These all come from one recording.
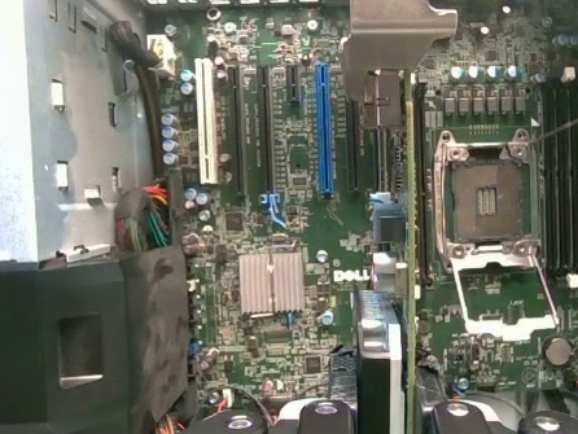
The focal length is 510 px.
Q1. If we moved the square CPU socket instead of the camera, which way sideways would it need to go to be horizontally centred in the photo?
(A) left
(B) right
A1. A

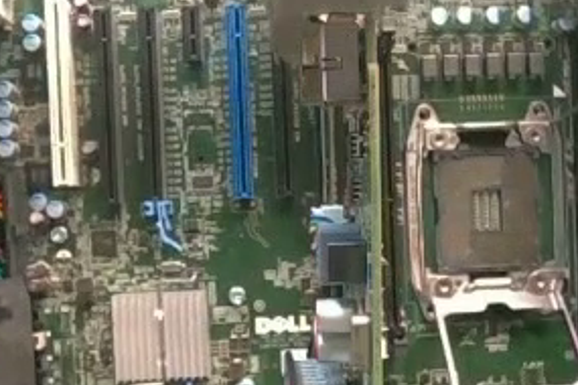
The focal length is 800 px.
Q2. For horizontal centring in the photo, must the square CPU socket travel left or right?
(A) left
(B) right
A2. A

